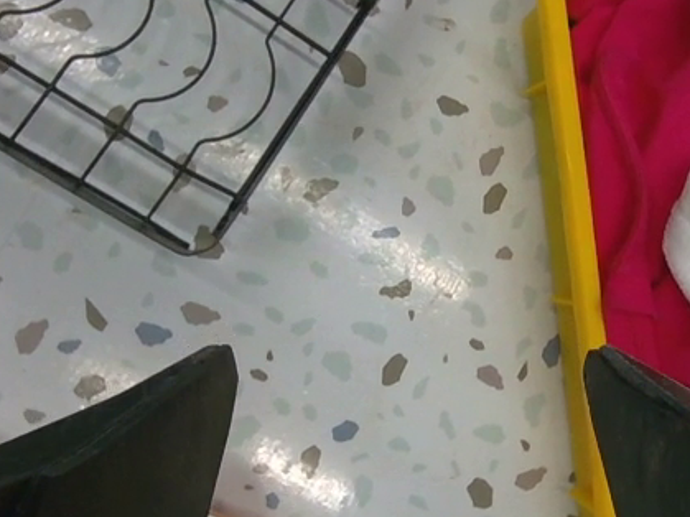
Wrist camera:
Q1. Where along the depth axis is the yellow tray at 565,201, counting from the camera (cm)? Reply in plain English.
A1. The yellow tray at 565,201 has a depth from the camera of 33.5 cm.

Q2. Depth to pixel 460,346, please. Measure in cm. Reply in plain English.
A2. Pixel 460,346 has a depth from the camera of 38.9 cm.

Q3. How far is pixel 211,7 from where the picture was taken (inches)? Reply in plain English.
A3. Pixel 211,7 appears at a camera distance of 14.3 in.

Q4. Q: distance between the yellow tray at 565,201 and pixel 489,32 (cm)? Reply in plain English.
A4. The distance separating the yellow tray at 565,201 and pixel 489,32 is roughly 12.1 cm.

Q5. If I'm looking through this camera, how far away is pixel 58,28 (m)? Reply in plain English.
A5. Relative to the camera, pixel 58,28 sits at a depth of 0.351 m.

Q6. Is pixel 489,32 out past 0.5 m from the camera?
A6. no

